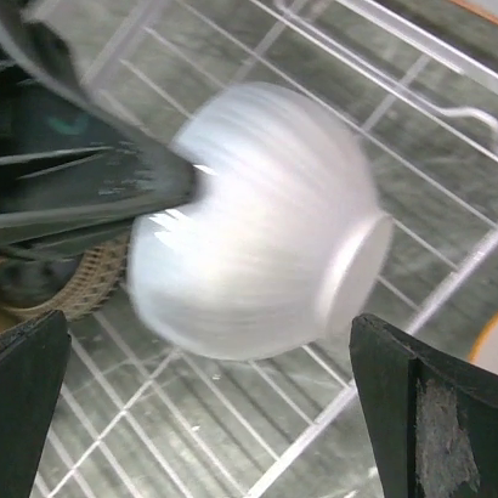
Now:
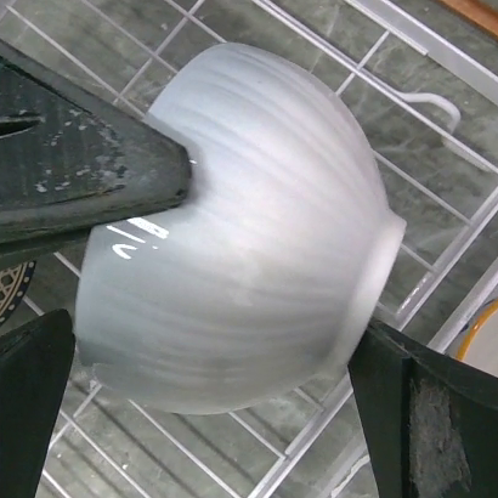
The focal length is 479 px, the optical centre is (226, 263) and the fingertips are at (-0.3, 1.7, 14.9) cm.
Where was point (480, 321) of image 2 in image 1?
[497, 317]
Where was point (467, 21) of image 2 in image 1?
out of view
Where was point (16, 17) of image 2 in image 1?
[126, 66]
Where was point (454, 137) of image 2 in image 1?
out of view
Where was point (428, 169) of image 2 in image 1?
[477, 177]
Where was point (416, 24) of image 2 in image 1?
[448, 49]
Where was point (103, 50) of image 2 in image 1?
[196, 85]
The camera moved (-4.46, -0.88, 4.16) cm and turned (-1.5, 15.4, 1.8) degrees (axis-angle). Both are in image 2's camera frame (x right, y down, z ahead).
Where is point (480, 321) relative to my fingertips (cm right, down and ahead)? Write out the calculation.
Same point in image 1: (497, 317)
Lens distortion: small
With the camera's turn undone = (497, 317) rotated by (1.5, -15.4, -1.8) degrees = (347, 294)
Disparity in x = 347 − 480 = -133 px
Pixels from centre = 347 − 226 = 121 px
Depth = (focal length × move right − pixels from centre × move ahead) ÷ disparity = (479 × (-4.46) − 121 × 4.16) ÷ (-133) = (-2136.34 − 503.36) ÷ (-133) = -2639.7 ÷ (-133) = 19.8 cm
Right of the camera = (x − centre x) × depth ÷ focal length = (480 − 226) × 19.8 ÷ 479 = 10.5 cm
Down from the camera = (y − centre y) × depth ÷ focal length = (321 − 263) × 19.8 ÷ 479 = 2.4 cm
From the fingertips = (right, down, depth) − fingertips = (10.5, 2.4, 19.8) − (-0.3, 1.7, 14.9) = (10.8, 0.7, 4.9) cm
Between the fingers? no
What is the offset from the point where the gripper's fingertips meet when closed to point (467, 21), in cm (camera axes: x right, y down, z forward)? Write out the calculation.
Same point in image 1: out of view, so can't triangulate
Depth by eye ≈ 24.9 cm
Right of the camera ≈ 12.7 cm
Down from the camera ≈ -12.8 cm
From the fingertips = (right, down, depth) − fingertips = (12.7, -12.8, 24.9) − (-0.3, 1.7, 14.9) = (13.0, -14.5, 10.0) cm
Between the fingers? no
